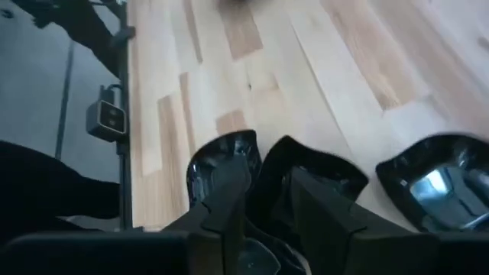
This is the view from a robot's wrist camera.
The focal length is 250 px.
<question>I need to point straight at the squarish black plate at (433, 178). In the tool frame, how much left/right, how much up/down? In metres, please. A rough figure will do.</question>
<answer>right 0.14 meters, down 0.04 meters</answer>
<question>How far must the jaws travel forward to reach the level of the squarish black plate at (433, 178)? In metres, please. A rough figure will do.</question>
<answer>approximately 0.07 meters</answer>
